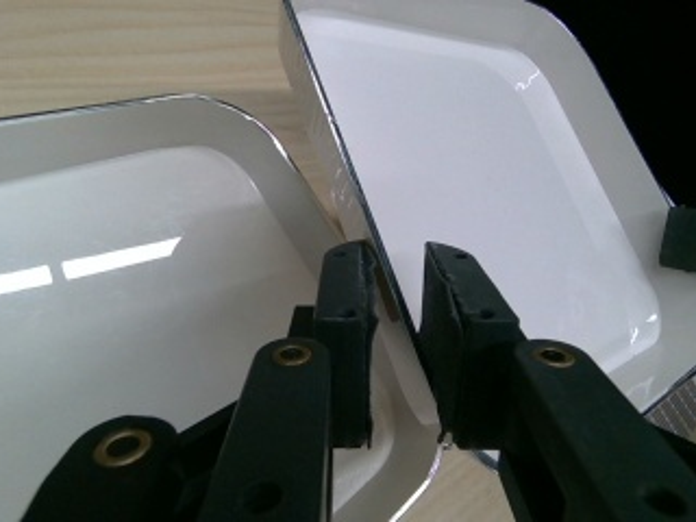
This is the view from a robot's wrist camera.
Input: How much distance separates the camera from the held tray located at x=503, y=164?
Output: ~18.0 centimeters
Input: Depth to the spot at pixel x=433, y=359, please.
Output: ~8.9 centimeters
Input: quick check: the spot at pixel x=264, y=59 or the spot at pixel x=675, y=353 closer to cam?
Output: The spot at pixel x=675, y=353
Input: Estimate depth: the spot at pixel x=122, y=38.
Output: ~19.9 centimeters
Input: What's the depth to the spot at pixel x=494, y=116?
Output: ~18.8 centimeters
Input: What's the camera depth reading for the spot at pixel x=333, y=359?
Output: ~7.6 centimeters
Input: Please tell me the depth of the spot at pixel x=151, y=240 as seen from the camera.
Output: ~15.9 centimeters
